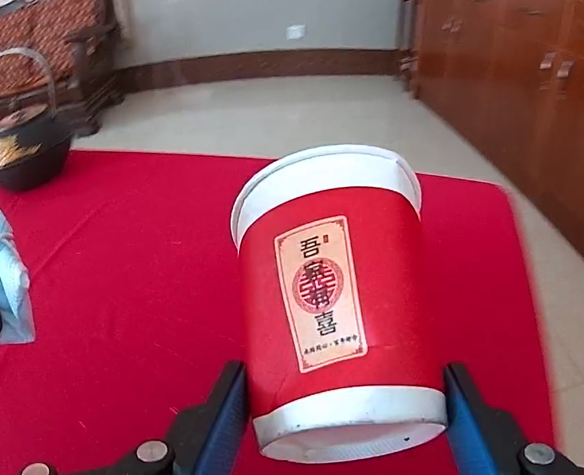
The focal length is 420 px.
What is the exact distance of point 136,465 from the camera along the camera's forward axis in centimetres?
7.2

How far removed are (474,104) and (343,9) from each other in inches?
49.81

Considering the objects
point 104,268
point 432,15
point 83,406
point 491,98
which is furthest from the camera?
point 432,15

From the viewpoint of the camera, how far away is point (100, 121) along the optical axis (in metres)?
2.153

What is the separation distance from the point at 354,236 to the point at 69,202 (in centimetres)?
44.8

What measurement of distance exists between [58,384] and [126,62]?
2659 millimetres

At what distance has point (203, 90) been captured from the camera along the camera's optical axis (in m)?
2.430

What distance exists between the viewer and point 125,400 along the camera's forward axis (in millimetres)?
235

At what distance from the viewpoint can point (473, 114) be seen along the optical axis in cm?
158.3

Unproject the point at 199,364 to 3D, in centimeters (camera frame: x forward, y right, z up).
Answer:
(25.8, -6.2, -8.1)

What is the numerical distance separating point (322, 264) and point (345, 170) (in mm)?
31

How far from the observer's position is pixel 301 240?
0.368ft

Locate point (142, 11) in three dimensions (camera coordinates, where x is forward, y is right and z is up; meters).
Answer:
(2.237, -0.972, 1.414)

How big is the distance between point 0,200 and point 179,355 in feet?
1.377

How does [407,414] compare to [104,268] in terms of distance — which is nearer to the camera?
[407,414]

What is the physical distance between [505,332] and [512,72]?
134.6 centimetres

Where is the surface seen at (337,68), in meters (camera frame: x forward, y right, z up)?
(2.586, 0.278, 1.113)

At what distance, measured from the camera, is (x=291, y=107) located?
213.0 cm

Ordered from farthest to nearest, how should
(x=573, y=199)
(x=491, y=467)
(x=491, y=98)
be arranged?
(x=491, y=98) → (x=573, y=199) → (x=491, y=467)

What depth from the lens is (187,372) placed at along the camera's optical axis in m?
0.253

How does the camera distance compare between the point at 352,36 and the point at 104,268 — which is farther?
the point at 352,36

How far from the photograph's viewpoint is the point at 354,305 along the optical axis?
0.100 meters

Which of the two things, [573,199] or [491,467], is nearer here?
[491,467]
